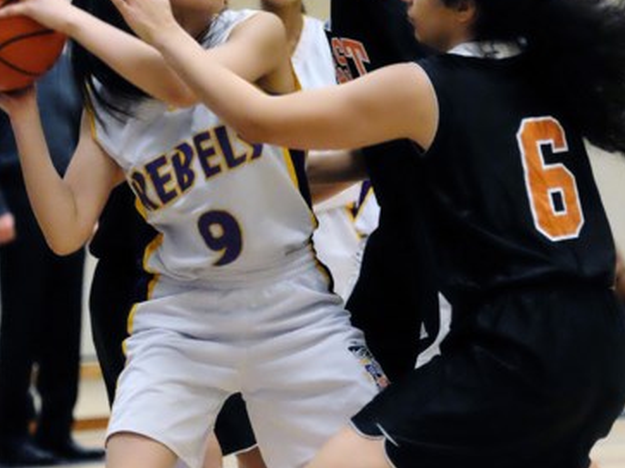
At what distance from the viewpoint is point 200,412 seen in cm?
668

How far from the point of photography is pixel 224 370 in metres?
6.70

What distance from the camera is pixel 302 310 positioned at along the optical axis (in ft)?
22.3

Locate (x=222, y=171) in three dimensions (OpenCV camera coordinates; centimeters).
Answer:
(-16, -11, 681)

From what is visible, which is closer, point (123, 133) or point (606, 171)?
point (123, 133)

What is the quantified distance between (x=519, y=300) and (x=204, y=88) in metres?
0.60

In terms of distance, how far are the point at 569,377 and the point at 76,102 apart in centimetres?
998

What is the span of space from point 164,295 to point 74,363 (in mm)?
10051

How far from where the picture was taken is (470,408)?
5.93 m

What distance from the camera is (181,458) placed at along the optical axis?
21.7 ft

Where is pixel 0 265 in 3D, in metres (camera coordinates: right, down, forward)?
(-1.37, 0.14, 16.78)

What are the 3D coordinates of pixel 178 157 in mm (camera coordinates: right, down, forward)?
(-240, -137, 6802)

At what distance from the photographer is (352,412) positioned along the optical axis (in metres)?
6.63

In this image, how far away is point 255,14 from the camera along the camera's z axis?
6.77m

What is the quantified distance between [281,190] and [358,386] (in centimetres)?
44

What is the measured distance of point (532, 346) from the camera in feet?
19.6

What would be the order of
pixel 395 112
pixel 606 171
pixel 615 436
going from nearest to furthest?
1. pixel 395 112
2. pixel 615 436
3. pixel 606 171

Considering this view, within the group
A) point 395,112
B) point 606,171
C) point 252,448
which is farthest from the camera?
point 606,171

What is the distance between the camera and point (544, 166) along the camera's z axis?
6.19 metres

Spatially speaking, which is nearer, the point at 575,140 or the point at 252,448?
the point at 575,140

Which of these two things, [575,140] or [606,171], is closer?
[575,140]

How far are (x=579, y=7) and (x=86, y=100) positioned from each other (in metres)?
1.10

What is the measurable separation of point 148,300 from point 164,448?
0.52 metres
